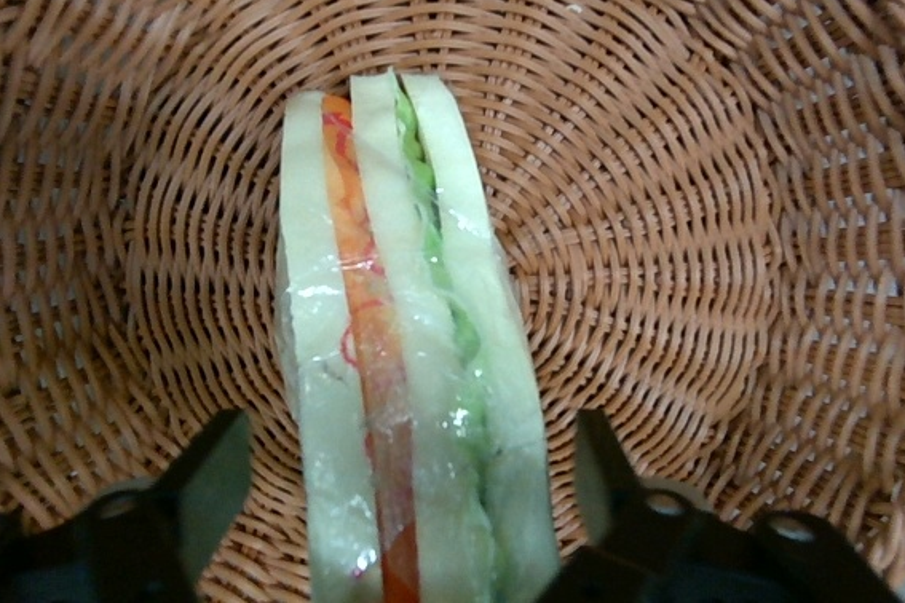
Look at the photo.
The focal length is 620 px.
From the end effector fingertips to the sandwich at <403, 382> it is 4.5 centimetres.
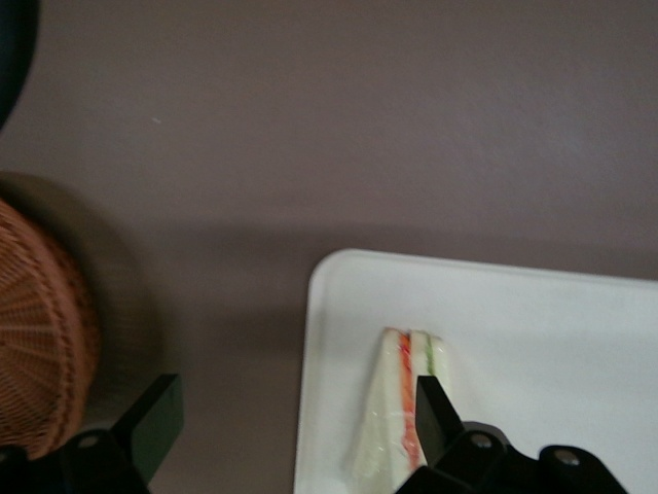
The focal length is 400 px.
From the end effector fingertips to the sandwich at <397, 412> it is 17.4 centimetres.
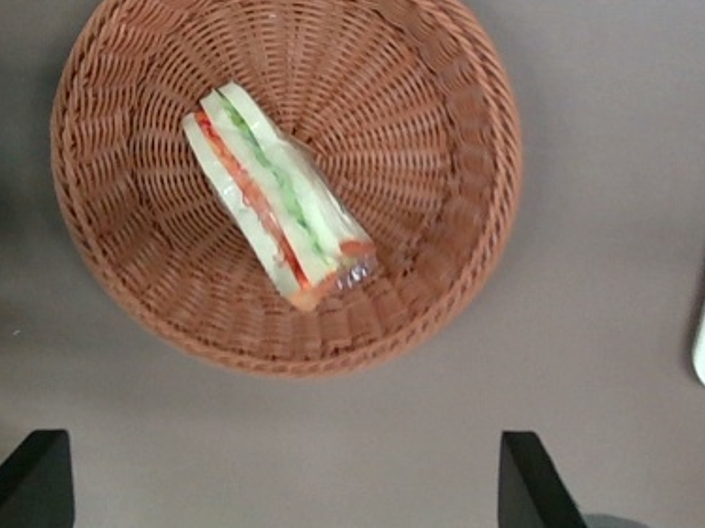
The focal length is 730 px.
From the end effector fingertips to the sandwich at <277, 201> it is 26.3 centimetres.
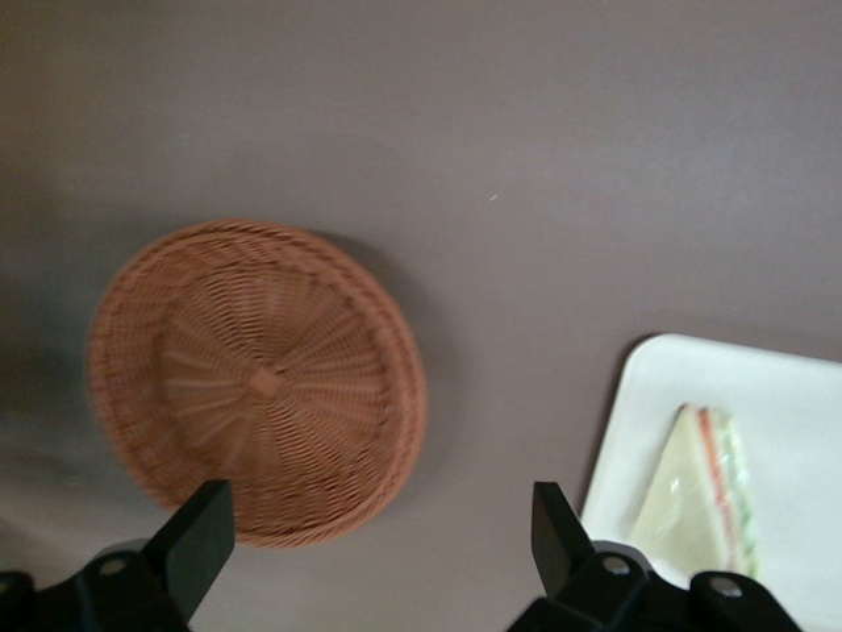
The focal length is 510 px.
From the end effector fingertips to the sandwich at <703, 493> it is 41.8 centimetres.
